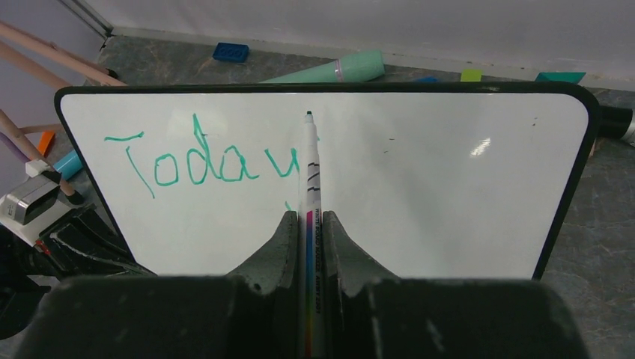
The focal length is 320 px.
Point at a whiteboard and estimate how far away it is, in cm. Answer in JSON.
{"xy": [448, 161], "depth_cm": 22.0}
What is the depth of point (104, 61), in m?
0.69
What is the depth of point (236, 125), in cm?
25.5
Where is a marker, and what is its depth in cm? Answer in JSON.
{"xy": [311, 280], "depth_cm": 10.2}
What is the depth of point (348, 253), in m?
0.09
